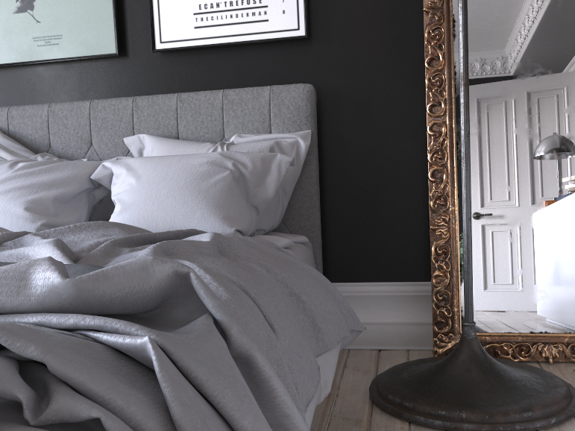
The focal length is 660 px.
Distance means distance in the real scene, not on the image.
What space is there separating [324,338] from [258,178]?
93 centimetres

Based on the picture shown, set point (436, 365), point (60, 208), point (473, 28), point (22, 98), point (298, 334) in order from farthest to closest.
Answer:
point (22, 98) > point (473, 28) > point (60, 208) > point (436, 365) > point (298, 334)

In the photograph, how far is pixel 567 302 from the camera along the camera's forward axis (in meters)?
2.94

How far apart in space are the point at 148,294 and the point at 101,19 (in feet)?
8.61

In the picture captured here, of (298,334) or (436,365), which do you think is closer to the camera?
(298,334)

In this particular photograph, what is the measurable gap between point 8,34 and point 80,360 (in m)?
3.06

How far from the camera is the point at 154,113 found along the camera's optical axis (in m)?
3.22

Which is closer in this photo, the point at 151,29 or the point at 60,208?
the point at 60,208

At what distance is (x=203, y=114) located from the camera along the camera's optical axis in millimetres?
3172

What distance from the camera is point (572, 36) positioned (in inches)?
116

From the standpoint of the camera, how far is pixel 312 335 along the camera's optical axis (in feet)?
6.71

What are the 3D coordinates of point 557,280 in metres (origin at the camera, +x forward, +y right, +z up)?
(2.95, 1.18, -0.29)

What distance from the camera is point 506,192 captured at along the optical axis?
2.99 m

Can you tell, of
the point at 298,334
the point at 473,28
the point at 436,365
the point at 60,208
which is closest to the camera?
the point at 298,334

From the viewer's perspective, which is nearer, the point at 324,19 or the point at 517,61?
the point at 517,61

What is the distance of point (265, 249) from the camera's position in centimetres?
226

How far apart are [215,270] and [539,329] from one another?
1777 millimetres

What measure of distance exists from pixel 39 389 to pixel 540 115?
2.62 m

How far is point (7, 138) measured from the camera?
326 centimetres

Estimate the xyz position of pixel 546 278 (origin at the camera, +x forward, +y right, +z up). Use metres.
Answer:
(2.96, 1.13, -0.28)

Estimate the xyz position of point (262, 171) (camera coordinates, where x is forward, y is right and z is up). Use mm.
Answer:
(2789, -104, 187)

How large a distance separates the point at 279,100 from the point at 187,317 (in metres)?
2.09

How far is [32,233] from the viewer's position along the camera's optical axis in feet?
7.16
